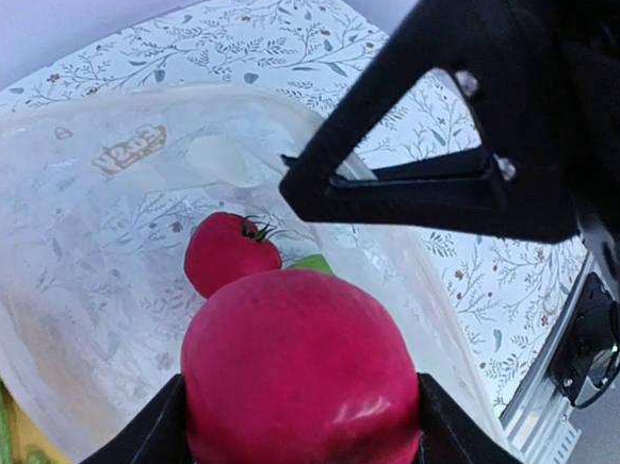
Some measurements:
Prompt: What does the arm have to do, in the gripper's frame, to bring its fingertips to the red round fruit seen at column 299, row 374?
1: 0.0 cm left / 2.6 cm down / 1.3 cm back
2: 0.0 cm left / 2.6 cm up / 1.3 cm back
Response: 2

